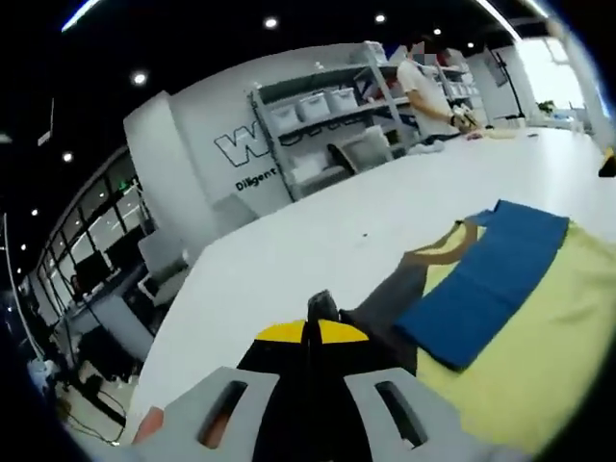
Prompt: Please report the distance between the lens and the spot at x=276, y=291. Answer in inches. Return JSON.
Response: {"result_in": 12.6}

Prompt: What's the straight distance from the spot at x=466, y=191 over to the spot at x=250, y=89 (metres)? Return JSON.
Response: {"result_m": 2.660}

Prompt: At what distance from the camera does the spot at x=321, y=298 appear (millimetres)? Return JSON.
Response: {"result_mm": 129}

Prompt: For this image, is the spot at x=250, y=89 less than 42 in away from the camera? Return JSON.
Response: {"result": false}

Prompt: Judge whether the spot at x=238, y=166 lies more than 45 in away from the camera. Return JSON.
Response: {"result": true}

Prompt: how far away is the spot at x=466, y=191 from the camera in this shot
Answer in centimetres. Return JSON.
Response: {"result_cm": 35.7}

